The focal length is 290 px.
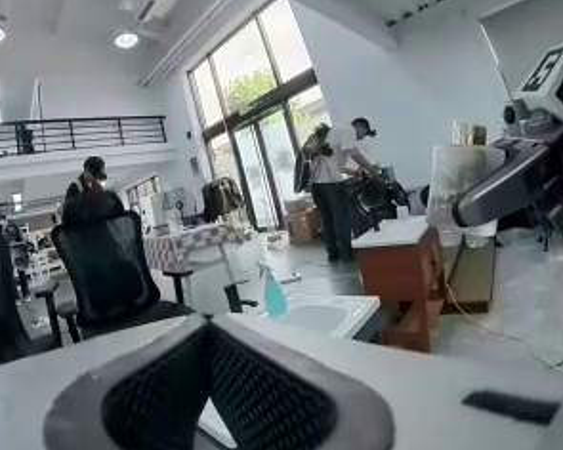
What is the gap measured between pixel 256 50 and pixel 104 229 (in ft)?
17.16

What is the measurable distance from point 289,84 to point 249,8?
1834 millimetres

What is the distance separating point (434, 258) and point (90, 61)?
315.10 inches

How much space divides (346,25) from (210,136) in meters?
4.38

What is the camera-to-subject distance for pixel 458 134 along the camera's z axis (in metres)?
0.25

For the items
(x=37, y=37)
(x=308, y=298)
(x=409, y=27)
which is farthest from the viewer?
(x=37, y=37)

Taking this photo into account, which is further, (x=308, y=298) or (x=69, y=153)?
(x=69, y=153)

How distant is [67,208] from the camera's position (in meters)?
1.29

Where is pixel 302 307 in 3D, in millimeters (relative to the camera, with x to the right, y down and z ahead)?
(88, 329, 1174)

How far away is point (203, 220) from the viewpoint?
6.28 meters

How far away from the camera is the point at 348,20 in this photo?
257.1 cm

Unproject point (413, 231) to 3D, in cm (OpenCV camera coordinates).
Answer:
(84.7, 5.7, 189.1)

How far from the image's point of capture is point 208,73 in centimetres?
600.4

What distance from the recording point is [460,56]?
3255mm

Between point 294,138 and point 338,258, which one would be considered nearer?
point 338,258

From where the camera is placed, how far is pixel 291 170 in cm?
562.6

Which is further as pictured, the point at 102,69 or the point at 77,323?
the point at 102,69

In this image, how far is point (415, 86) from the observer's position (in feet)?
12.16

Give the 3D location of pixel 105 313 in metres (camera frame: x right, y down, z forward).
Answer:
(-0.917, 0.521, 1.369)

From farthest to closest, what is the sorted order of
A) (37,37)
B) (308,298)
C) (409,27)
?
1. (37,37)
2. (409,27)
3. (308,298)

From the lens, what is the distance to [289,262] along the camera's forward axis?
385.5 cm

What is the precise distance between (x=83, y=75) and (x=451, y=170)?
799.4 centimetres

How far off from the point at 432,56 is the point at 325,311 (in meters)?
3.92
